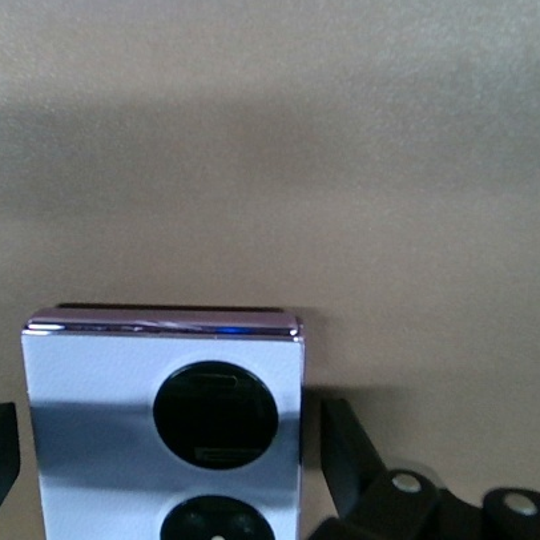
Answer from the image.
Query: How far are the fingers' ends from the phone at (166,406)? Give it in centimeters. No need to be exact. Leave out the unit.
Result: 3
